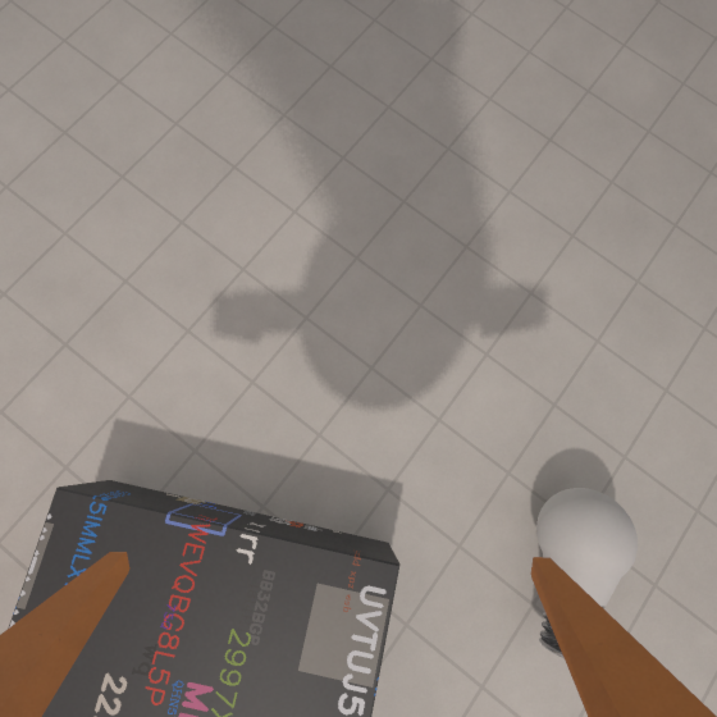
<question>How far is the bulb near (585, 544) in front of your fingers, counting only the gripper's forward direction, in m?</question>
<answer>The gripper's remaining advance to be level with the bulb near (585, 544) is 0.073 m.</answer>
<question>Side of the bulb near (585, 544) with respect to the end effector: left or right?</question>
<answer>From the hand's current position, the bulb near (585, 544) is to the right.</answer>
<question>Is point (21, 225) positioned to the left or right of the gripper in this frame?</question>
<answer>Measured against the claw, point (21, 225) lies left.</answer>
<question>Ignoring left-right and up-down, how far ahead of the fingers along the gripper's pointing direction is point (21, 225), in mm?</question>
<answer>Looking down the gripper's axis, the fingertips are behind point (21, 225) by 176 mm.</answer>
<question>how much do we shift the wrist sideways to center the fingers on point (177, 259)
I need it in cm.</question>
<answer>In the left-right direction, point (177, 259) is displaced from the claw by 10.2 cm to the left.</answer>
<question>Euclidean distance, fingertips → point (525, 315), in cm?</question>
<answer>Straight-line range from the fingertips to point (525, 315): 20.0 cm.</answer>
